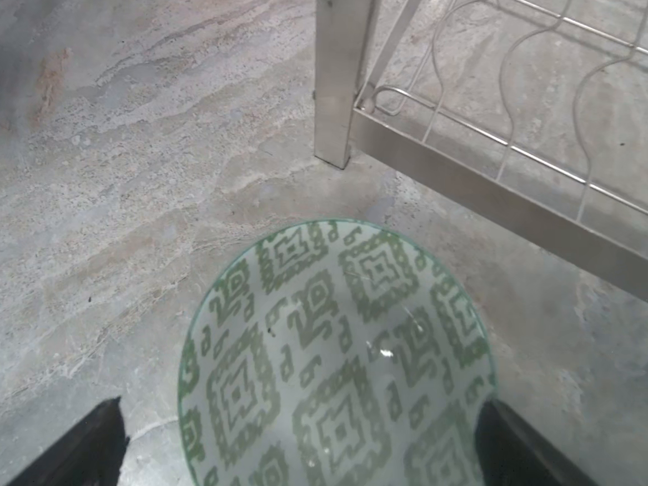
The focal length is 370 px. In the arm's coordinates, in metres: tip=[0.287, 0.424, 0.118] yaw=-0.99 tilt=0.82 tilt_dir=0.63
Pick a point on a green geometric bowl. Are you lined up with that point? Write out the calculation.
Green geometric bowl: at (334, 381)
Where the gripper would land if lowered straight down: (306, 387)
Gap right in the image ~ 0.015 m
Gap up in the image ~ 0.002 m
Image right, in the arm's axes = (cos(yaw), sin(yaw)) = (cos(-0.99), sin(-0.99)) = (0.549, -0.836)
Image up, in the arm's axes = (-sin(yaw), cos(yaw)) = (0.836, 0.549)
Move = gap right * image right + gap up * image up = 0.015 * (0.549, -0.836) + 0.002 * (0.836, 0.549) = (0.010, -0.011) m
Target = tip + move = (0.287, 0.424) + (0.010, -0.011) = (0.297, 0.413) m
Length of the move = sqrt(0.010**2 + (-0.011)**2) = 0.015 m
Lined up (within 0.02 m)? 0.015 < 0.02, so yes
